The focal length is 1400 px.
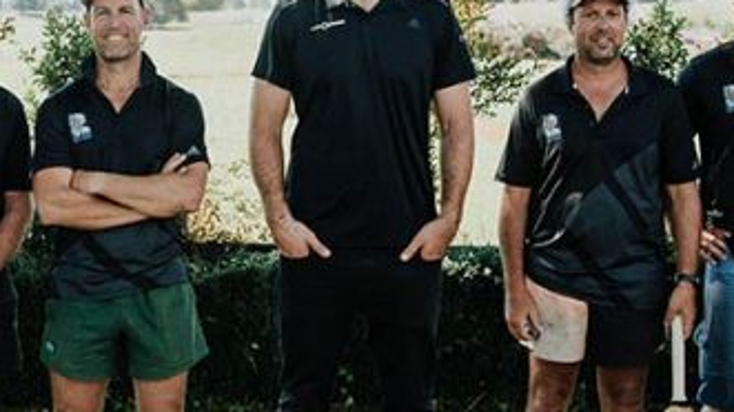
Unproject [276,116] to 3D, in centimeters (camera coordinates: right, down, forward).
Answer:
(-30, -29, 455)

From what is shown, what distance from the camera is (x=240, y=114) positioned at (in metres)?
25.0

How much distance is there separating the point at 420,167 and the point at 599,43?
2.46ft

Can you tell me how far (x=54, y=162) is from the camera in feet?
14.5

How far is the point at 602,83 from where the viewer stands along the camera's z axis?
4791mm

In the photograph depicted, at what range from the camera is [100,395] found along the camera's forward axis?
459 cm

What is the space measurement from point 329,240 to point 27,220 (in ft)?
3.36

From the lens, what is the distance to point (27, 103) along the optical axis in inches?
398

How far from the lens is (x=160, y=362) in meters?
4.50

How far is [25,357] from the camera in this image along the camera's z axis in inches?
305

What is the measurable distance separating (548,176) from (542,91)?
0.29 meters

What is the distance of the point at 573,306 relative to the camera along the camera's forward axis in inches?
188

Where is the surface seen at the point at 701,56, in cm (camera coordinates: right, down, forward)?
(120, -54, 504)

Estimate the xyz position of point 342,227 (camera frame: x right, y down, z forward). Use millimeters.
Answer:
(-79, 68, 4522)

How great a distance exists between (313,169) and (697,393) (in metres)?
1.90

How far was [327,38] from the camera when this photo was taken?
449 cm

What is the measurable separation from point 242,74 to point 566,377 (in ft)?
82.0

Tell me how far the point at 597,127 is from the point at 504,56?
636 centimetres
